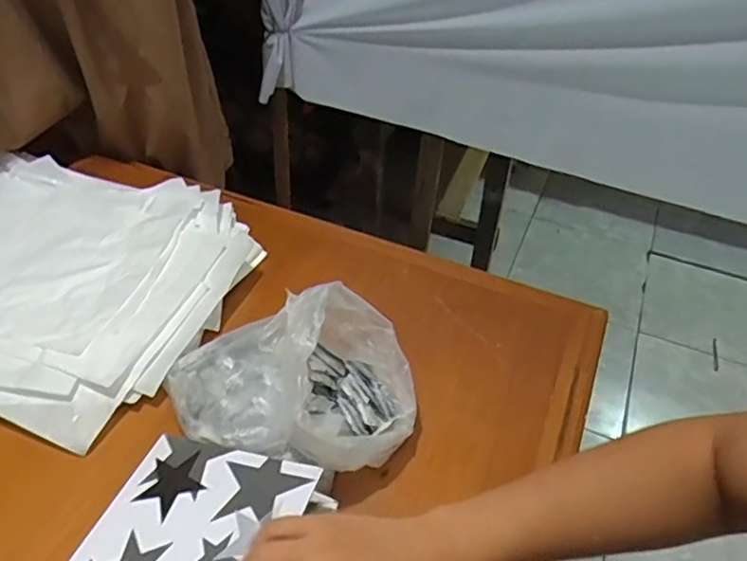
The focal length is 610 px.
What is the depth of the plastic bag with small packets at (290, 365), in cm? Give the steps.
Edge pixels: (165, 382), (414, 382)
Actual size ≈ 23.0 cm
Size in the image = 414 - 165 = 249 px
Distance = focal length × actual size / size in the image = 610 × 23.0 / 249 = 56.3 cm
